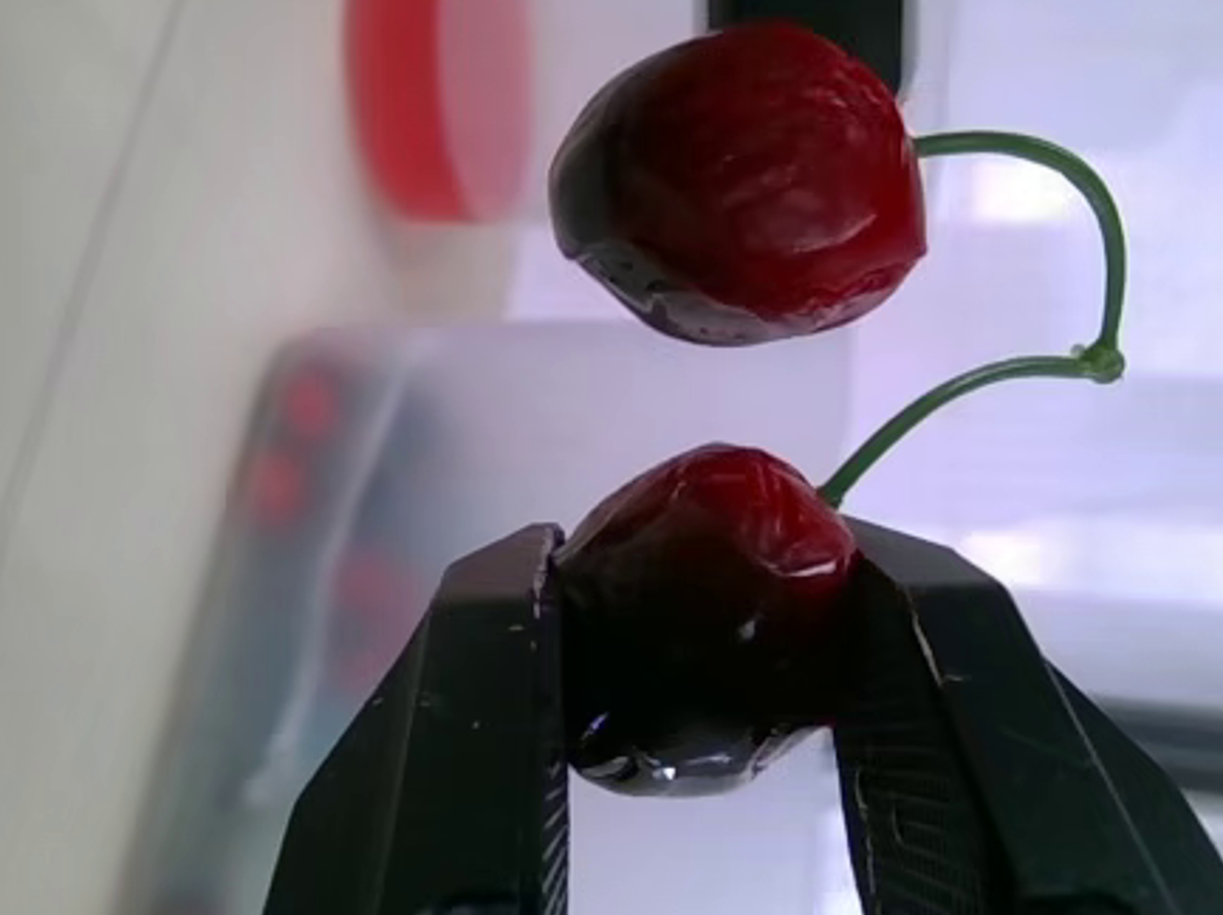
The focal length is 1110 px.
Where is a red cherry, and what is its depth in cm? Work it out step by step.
Pixel: (735, 182)
Endpoints: (559, 248), (907, 138)
Size in pixels = √((907 - 559)² + (248 - 138)²) = 365 px
Actual size ≈ 3.0 cm
Distance from the camera = focal length × actual size / size in pixels = 1110 × 3.0 / 365 = 9.1 cm
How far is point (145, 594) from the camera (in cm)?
36.2
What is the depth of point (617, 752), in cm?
9.0
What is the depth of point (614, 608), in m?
0.088
